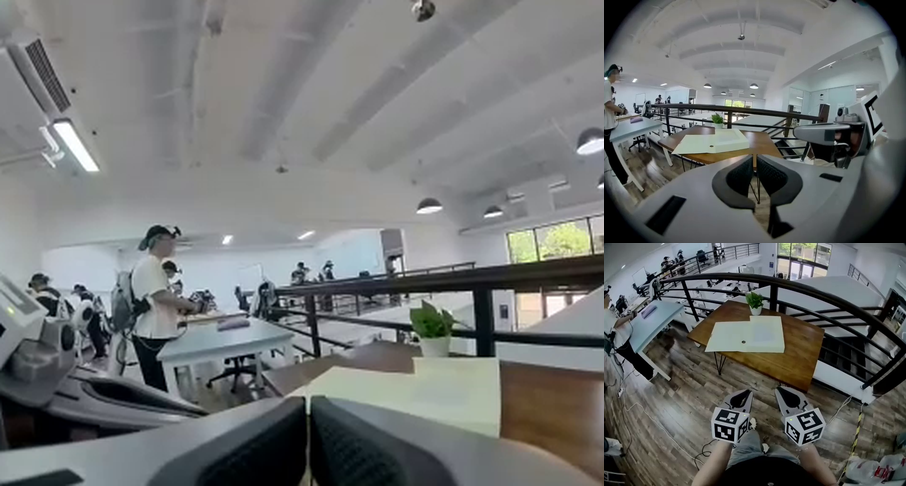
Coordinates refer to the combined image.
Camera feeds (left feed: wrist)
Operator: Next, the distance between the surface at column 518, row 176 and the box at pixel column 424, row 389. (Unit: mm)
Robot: 6549mm
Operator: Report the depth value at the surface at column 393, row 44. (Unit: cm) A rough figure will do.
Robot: 265cm
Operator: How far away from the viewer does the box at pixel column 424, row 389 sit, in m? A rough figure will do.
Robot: 0.55m
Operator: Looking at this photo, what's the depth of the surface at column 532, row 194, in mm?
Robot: 4577mm
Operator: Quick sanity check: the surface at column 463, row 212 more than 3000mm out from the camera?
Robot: yes
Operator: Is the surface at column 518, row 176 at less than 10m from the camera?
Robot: yes
